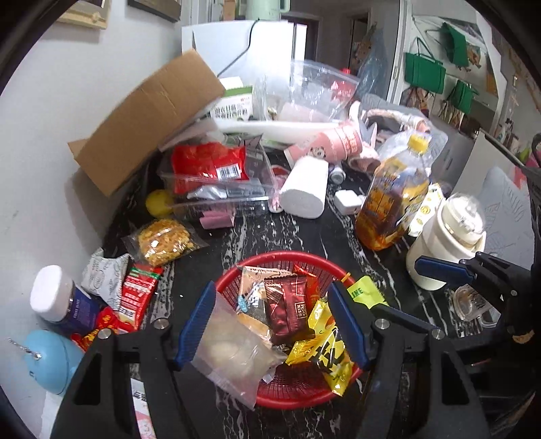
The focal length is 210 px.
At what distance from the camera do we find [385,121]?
514 mm

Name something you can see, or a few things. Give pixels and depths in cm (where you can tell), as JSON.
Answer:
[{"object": "tea bottle", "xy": [396, 199], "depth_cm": 24.8}, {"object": "clear bag", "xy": [233, 351]}, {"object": "red sachet", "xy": [139, 290], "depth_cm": 24.7}, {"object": "red mesh basket", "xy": [291, 260]}, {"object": "tipped cardboard box", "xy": [149, 118], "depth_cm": 21.0}, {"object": "white paper roll", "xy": [304, 192], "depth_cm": 34.3}]

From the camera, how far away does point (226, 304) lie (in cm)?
17.4

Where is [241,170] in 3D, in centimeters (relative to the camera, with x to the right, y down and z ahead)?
(-5.0, -10.4, 36.0)

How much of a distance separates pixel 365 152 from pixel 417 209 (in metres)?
0.237

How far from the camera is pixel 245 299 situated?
196mm

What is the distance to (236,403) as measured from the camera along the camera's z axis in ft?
0.556

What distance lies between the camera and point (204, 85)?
0.710ft

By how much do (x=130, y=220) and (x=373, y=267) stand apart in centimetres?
46.0

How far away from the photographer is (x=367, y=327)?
0.073 metres

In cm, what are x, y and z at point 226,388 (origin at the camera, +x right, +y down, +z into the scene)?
(-3.2, 12.0, 12.0)

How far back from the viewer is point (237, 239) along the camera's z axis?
339 millimetres

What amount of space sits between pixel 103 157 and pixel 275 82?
44.4 cm

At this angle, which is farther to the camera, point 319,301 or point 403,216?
point 403,216

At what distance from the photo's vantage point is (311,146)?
432mm

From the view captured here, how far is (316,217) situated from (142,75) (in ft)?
2.185

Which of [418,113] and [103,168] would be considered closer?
[103,168]

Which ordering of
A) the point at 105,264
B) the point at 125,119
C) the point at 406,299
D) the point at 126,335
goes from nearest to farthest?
the point at 126,335 < the point at 125,119 < the point at 105,264 < the point at 406,299
